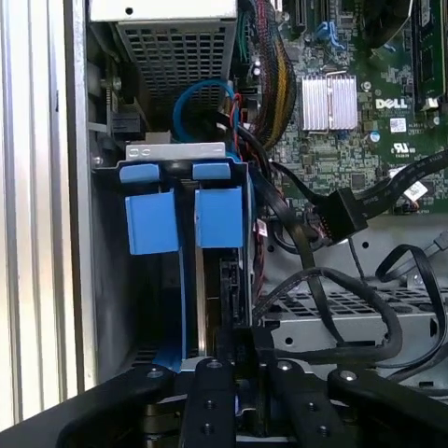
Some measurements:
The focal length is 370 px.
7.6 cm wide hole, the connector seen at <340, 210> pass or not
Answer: yes
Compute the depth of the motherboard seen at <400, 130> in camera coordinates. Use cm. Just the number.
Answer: 30.1
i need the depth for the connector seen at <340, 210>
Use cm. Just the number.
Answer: 27.2
